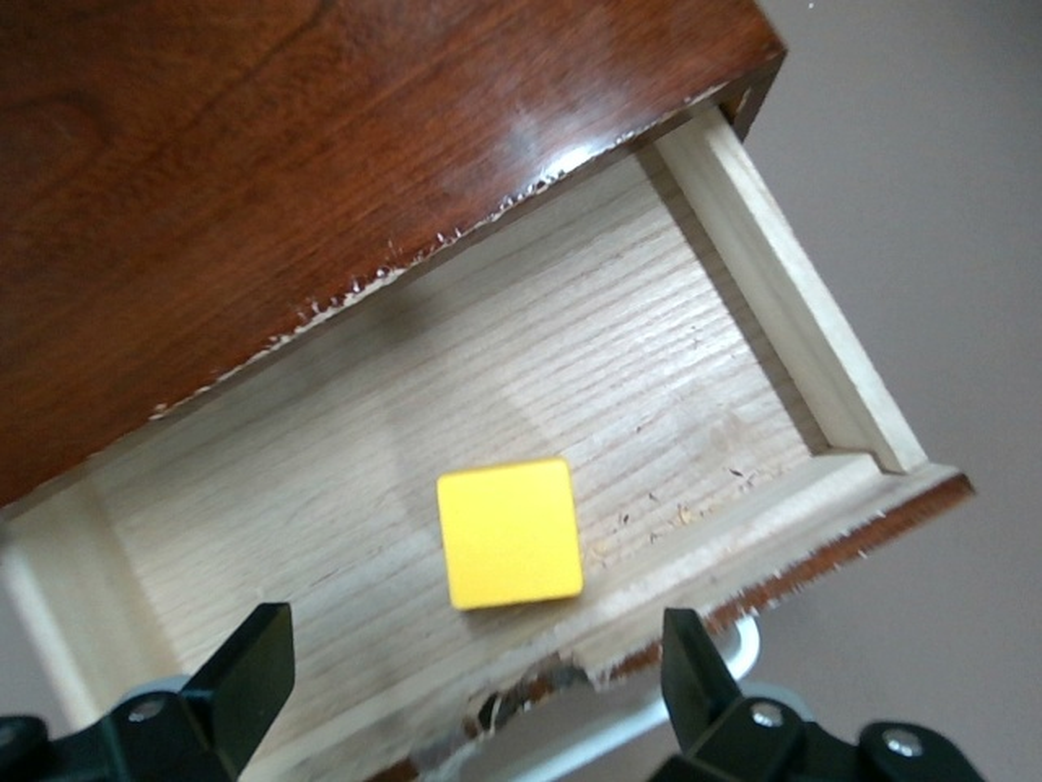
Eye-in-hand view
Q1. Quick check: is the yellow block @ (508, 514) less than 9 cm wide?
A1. Yes

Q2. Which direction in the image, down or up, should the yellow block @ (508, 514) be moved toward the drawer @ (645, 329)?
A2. Up

